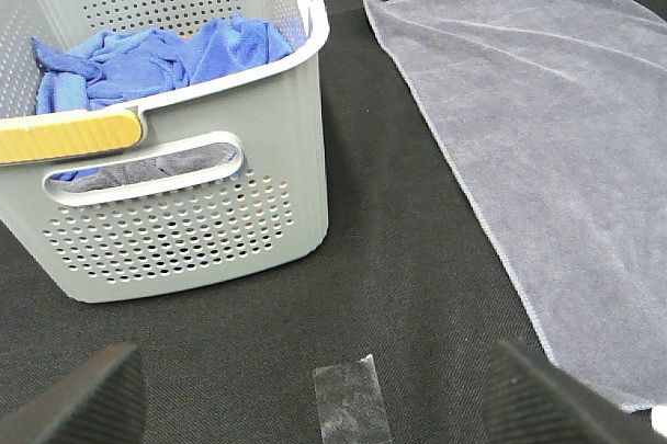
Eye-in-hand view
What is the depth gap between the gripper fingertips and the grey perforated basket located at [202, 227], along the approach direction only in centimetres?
27.5 centimetres
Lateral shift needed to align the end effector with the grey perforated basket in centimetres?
7.8 centimetres to the left
